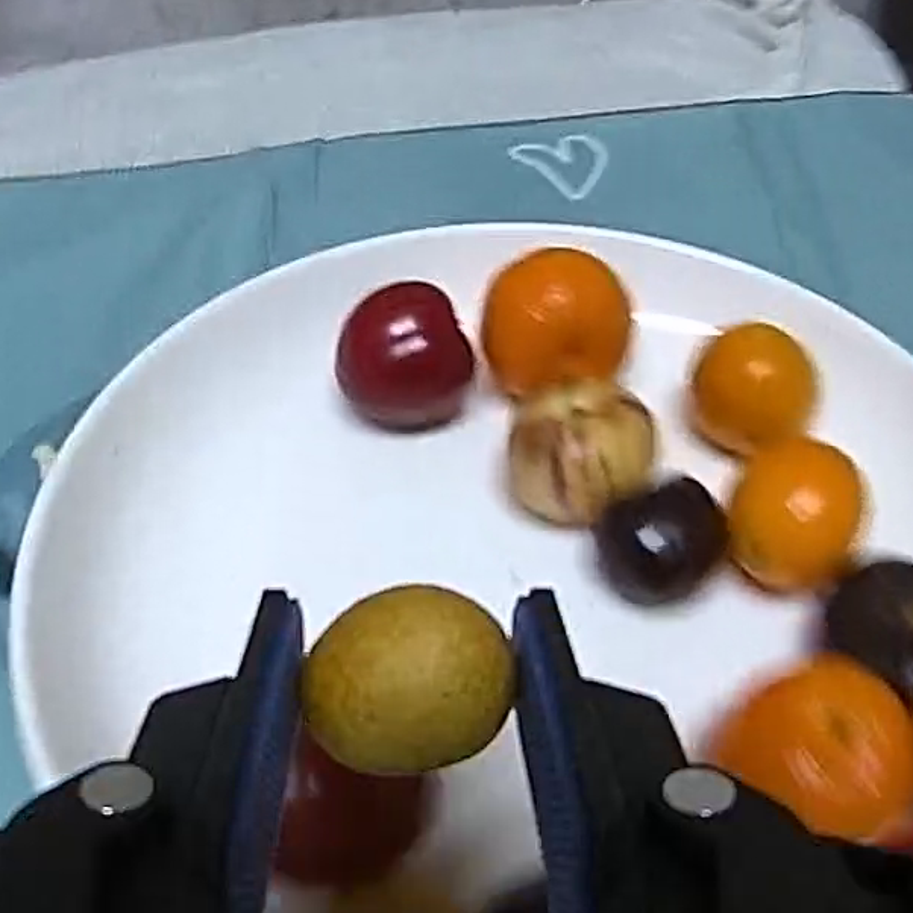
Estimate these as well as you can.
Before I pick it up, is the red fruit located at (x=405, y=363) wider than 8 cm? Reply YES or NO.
NO

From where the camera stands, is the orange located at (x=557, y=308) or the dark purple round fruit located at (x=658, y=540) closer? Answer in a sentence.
When the orange located at (x=557, y=308) and the dark purple round fruit located at (x=658, y=540) are compared by distance to the camera, the closer is the dark purple round fruit.

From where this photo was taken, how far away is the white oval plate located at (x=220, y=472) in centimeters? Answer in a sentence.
Along the camera's viewing axis, the white oval plate located at (x=220, y=472) is 24.8 cm out.

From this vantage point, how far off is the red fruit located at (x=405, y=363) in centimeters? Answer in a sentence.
The distance between the lens and the red fruit located at (x=405, y=363) is 25.2 cm.

